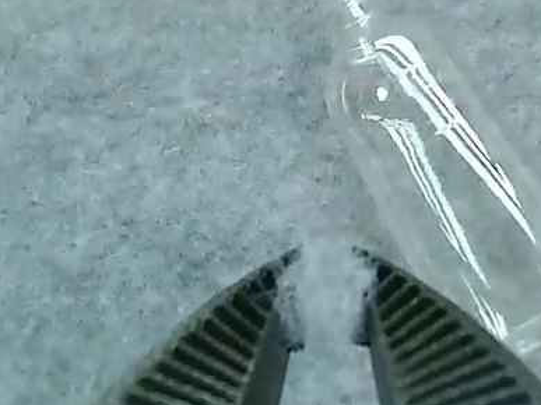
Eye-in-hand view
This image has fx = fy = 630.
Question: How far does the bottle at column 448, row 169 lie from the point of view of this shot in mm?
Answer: 191

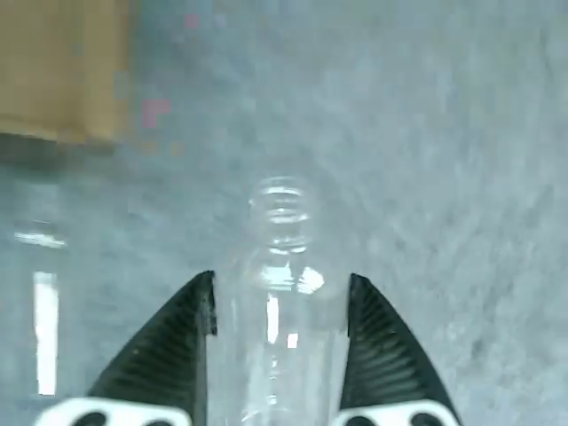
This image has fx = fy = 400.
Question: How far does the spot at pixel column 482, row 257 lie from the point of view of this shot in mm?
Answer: 254

